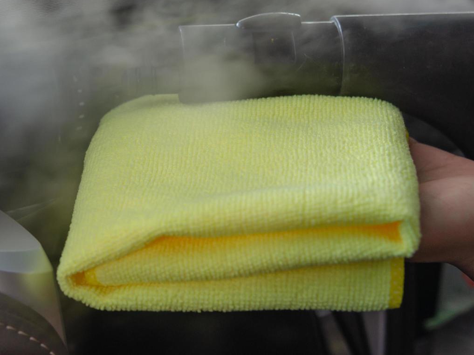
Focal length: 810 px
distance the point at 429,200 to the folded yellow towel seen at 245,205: 5in
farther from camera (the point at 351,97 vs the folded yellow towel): the point at 351,97
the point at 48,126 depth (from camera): 21in
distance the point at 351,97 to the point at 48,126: 8in
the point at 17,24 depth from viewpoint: 22in
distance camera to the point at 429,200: 18in
